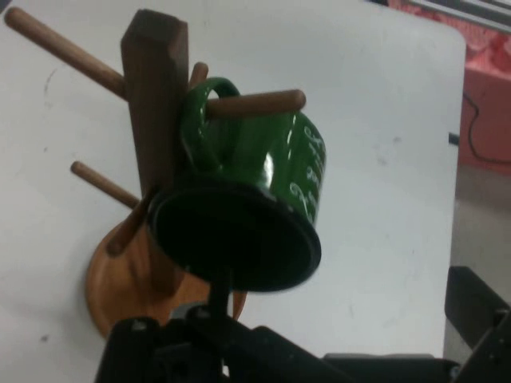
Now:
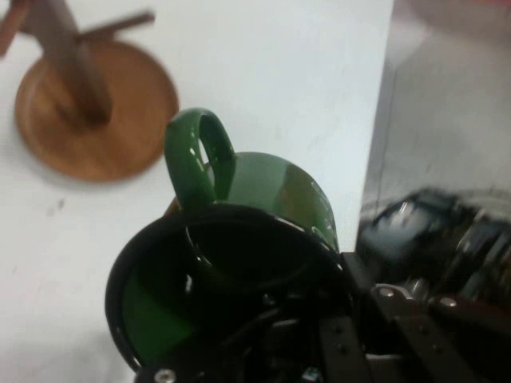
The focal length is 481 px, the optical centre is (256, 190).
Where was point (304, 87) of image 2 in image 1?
[377, 266]
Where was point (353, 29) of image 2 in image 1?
[420, 215]
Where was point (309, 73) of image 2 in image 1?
[381, 253]
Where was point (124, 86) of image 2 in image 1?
hidden
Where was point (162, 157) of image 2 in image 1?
hidden
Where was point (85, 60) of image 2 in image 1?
hidden
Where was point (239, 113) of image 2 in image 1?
[314, 288]
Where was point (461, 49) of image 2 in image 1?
[488, 226]
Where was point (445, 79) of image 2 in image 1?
[476, 253]
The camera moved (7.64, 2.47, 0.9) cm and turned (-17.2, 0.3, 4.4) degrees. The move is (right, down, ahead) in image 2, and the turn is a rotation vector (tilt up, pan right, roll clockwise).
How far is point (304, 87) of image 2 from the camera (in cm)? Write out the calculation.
In image 1: (377, 266)
Lens distortion: small
Without the rotation = (377, 266) rotated by (17.2, -0.3, -4.4) degrees = (374, 111)
Shift in x = 374 - 304 = 70 px
Pixels from centre = 374 - 256 = 118 px
Depth = (focal length * move right - pixels from centre * move ahead) / shift = (481 * 7.64 - 118 * 0.9) / 70 = (3674.84 - 106.2) / 70 = 3568.64 / 70 = 51.0 cm
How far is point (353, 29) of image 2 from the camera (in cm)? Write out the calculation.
In image 1: (420, 215)
Lens distortion: small
Without the rotation = (420, 215) rotated by (17.2, -0.3, -4.4) degrees = (419, 55)
Shift in x = 419 - 353 = 66 px
Pixels from centre = 419 - 256 = 163 px
Depth = (focal length * move right - pixels from centre * move ahead) / shift = (481 * 7.64 - 163 * 0.9) / 66 = (3674.84 - 146.7) / 66 = 3528.14 / 66 = 53.5 cm
